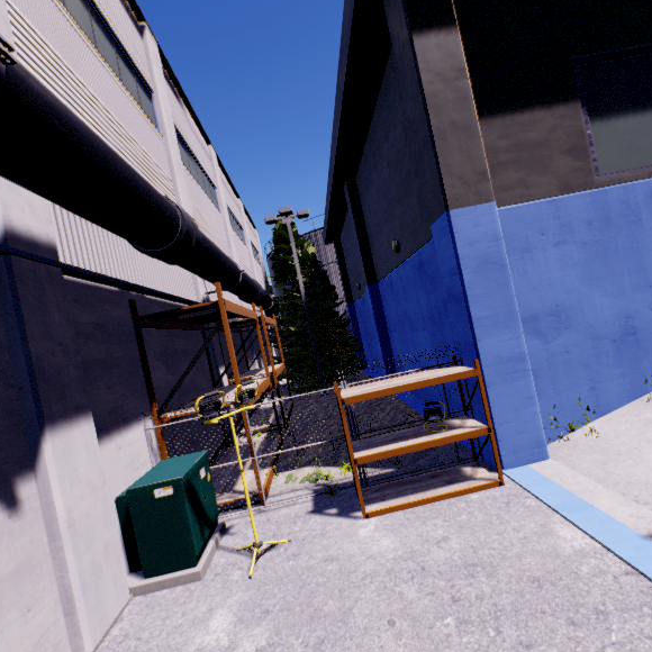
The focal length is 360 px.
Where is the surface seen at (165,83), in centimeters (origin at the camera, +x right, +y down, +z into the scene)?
(-631, -957, 1451)

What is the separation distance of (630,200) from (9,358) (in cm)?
1108

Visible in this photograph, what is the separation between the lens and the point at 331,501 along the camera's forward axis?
706 centimetres

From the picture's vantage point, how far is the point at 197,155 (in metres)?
17.5

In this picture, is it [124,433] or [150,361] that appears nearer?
[124,433]

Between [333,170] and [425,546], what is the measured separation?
1454 cm

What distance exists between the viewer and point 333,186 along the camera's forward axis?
1719 cm

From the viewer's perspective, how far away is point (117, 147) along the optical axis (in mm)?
8789

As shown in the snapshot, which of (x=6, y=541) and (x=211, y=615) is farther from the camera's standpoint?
(x=211, y=615)

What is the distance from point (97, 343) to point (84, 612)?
3.82 meters

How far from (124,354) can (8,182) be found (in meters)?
3.32

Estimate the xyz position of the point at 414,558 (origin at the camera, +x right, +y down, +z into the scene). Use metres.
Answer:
(1.22, 3.20, 4.89)

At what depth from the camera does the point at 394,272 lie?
44.4 feet

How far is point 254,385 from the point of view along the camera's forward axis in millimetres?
10427

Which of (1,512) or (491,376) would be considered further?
(491,376)

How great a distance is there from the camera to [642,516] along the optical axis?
4622mm

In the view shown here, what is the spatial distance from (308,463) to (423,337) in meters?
5.28

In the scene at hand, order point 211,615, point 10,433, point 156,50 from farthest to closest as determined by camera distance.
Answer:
point 156,50
point 211,615
point 10,433

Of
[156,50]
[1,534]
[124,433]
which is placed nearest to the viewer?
[1,534]

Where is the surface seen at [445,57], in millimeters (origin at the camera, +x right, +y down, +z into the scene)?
(2290, -5111, 6868)

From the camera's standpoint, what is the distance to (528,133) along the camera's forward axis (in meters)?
7.40

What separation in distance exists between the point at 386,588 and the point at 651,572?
9.52ft

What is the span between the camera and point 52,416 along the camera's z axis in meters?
4.64
